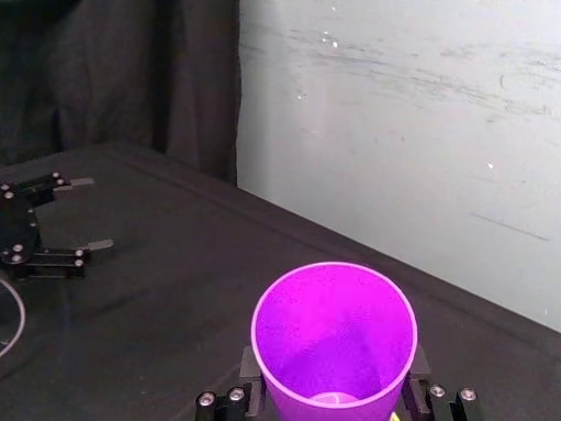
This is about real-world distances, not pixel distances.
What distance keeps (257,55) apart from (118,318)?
0.661m

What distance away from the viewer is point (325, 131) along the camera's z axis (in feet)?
2.835

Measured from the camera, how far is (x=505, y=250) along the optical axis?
2.224 feet

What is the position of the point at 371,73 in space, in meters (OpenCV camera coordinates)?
(0.158, -0.237, 0.744)

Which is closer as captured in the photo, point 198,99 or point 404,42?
point 404,42

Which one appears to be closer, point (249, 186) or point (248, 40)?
point (248, 40)

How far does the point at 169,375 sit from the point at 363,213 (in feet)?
1.893

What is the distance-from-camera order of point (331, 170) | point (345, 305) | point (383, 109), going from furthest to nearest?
point (331, 170) > point (383, 109) > point (345, 305)

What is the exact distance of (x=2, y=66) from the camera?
69.7cm

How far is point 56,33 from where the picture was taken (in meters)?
0.737

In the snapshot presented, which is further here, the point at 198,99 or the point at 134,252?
the point at 198,99

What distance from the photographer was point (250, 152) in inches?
41.30

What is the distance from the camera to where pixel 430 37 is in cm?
65.2

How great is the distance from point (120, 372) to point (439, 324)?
30.1 centimetres

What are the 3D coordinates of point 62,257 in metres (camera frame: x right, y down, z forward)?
(-0.172, 0.037, 0.348)

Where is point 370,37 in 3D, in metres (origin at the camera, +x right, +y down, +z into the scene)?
(0.151, -0.289, 0.723)

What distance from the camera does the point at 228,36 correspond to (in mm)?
795

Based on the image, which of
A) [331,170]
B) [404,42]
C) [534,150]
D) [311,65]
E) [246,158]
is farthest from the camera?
[246,158]

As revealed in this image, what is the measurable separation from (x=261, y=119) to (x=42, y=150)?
0.436m

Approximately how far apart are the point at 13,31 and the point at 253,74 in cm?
43.5

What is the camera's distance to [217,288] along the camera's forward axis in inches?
18.61

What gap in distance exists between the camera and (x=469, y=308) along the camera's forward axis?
1.430 feet

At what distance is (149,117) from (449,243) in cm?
62.1
